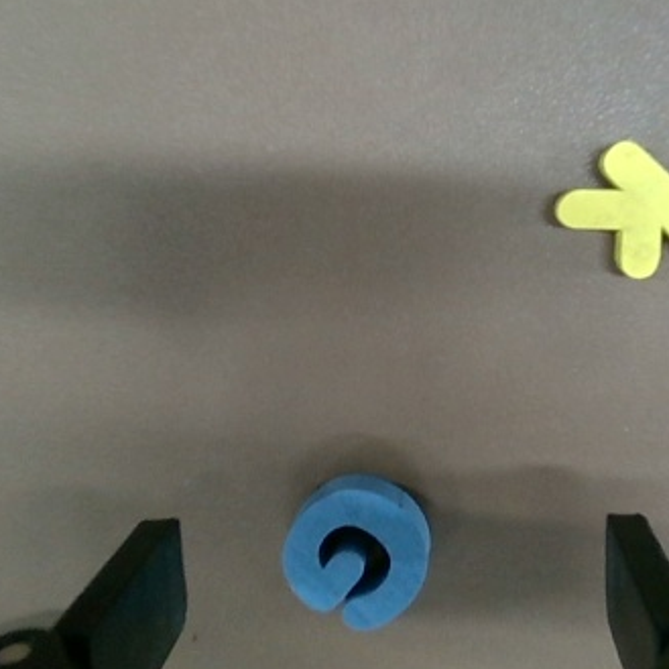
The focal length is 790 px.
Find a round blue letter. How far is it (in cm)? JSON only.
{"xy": [358, 548], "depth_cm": 17.3}
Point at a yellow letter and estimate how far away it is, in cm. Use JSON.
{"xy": [645, 210], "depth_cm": 16.1}
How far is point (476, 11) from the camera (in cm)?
16.4
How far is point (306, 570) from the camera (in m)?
0.171
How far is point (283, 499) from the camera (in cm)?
17.7
